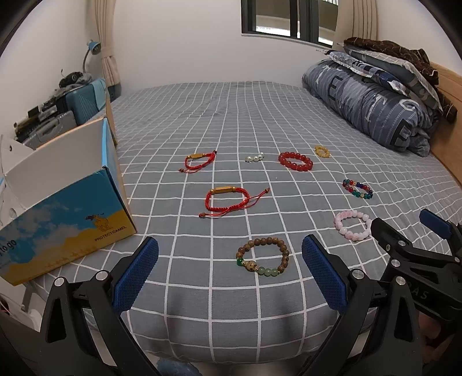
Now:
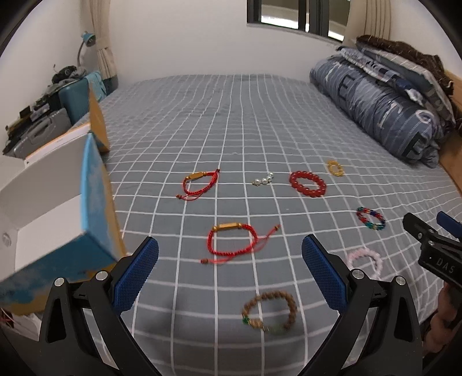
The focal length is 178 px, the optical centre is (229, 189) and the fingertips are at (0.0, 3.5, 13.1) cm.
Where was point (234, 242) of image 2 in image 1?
[228, 201]
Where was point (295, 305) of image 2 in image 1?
[287, 249]
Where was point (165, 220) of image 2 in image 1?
[168, 187]
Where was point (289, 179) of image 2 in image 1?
[278, 158]
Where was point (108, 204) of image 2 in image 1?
[118, 177]
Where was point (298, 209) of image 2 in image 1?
[286, 178]
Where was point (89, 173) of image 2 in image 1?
[107, 142]
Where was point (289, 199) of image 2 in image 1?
[278, 171]
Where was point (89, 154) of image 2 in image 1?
[106, 131]
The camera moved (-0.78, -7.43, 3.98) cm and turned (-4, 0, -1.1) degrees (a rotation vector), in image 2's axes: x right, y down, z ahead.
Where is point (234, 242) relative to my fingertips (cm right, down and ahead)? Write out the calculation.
Same point in image 1: (228, 201)
Lens distortion: small
With the camera's turn undone = (228, 201) rotated by (4, 0, 1.1) degrees = (228, 189)
Shift in y = 189 - 242 = -53 px
Pixels from centre = 189 - 189 = 0 px
Depth = (focal length * move down - pixels from centre * move ahead) / shift = (178 * (-7.43) - 0 * 3.98) / (-53) = (-1322.54 - 0) / (-53) = -1322.54 / (-53) = 25.0 cm
Right of the camera: about 0.6 cm
Down from the camera: about 7.6 cm
Offset = (right, down, depth) - fingertips = (0.6, 7.6, 25.0) - (0.0, 3.5, 13.1) = (0.6, 4.1, 11.9) cm
Would closing now pinch that exact spot? no
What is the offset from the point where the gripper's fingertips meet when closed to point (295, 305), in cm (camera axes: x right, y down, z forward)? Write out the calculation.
Same point in image 1: (287, 249)
Lens distortion: too large to triangulate
Estimated depth: about 16.8 cm
Right of the camera: about 7.9 cm
Down from the camera: about 13.7 cm
Offset = (right, down, depth) - fingertips = (7.9, 13.7, 16.8) - (0.0, 3.5, 13.1) = (7.9, 10.2, 3.7) cm
Would closing now pinch that exact spot? no
